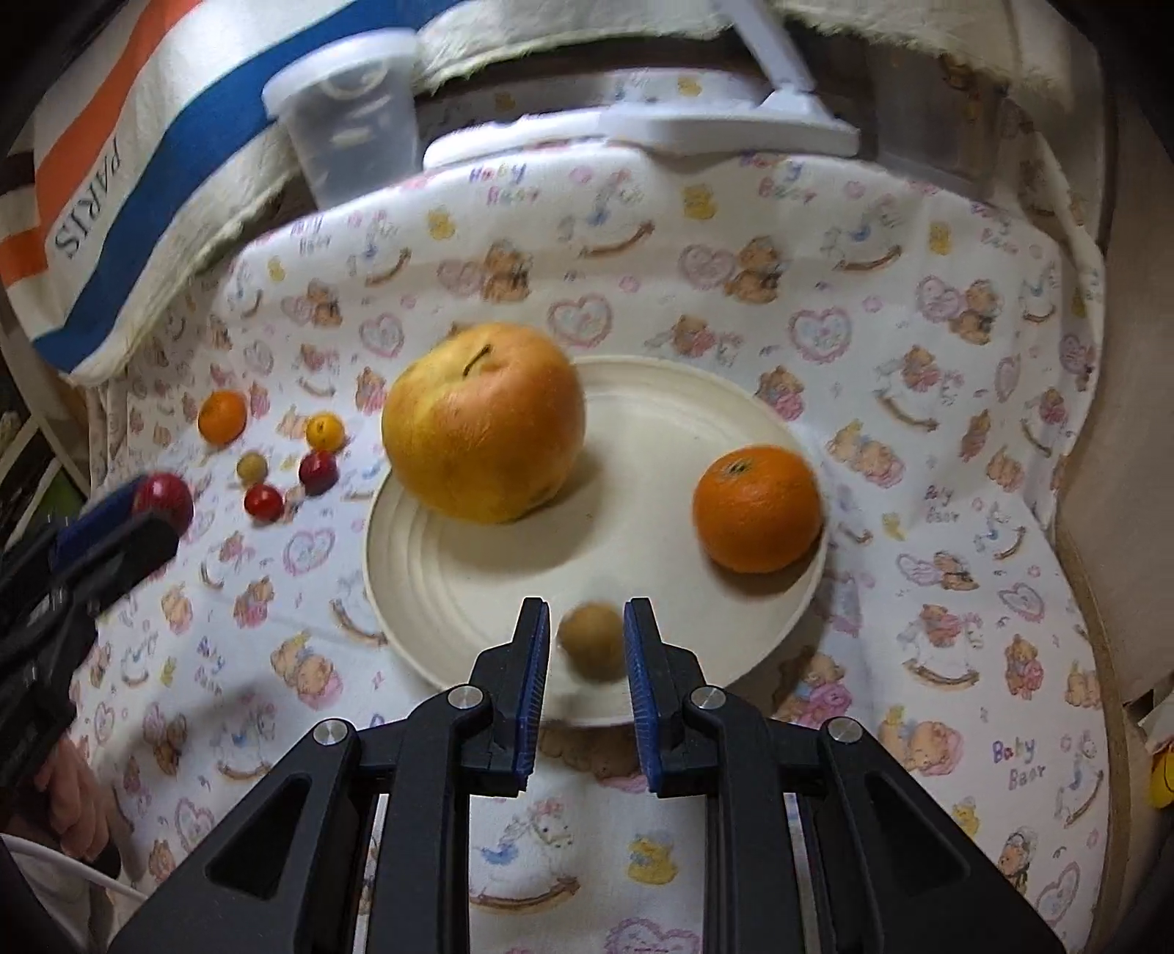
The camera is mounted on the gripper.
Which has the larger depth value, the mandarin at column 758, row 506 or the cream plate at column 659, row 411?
The cream plate.
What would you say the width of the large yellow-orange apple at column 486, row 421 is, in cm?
8 centimeters.
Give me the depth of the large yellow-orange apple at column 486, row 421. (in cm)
15 centimeters.
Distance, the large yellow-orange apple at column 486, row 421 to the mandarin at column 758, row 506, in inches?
4 inches.
